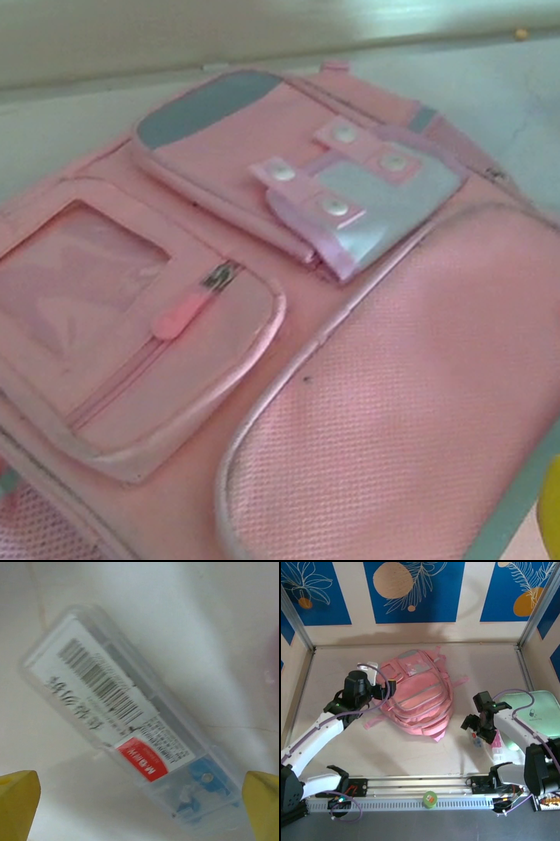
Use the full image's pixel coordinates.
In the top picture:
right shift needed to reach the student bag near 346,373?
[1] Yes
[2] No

1

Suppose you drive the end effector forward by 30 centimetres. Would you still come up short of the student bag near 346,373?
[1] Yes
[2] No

2

